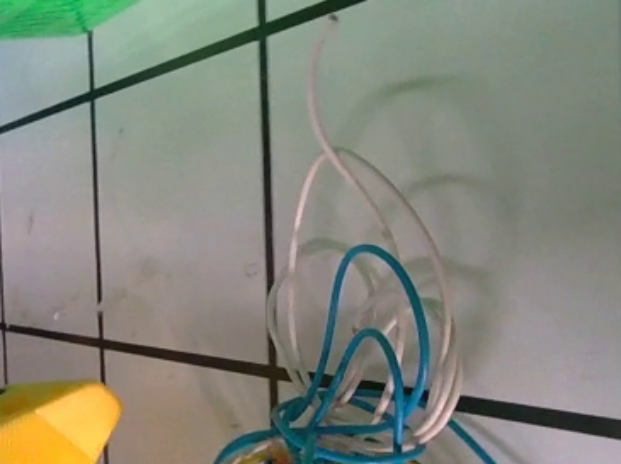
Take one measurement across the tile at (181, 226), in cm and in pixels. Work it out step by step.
Real size ≈ 9.4 cm
Edges: (176, 72), (185, 349)
Size in the image = √((185 − 176)² + (349 − 72)²) = 277 px
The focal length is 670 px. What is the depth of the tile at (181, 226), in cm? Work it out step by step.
Distance from the camera = focal length × real size / size in the image = 670 × 9.4 / 277 = 22.7 cm
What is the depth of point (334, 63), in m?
0.176
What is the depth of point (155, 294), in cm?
24.2
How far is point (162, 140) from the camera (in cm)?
23.5
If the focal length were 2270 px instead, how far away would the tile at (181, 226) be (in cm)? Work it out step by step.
Distance from the camera = focal length × real size / size in the image = 2270 × 9.4 / 277 = 77.0 cm
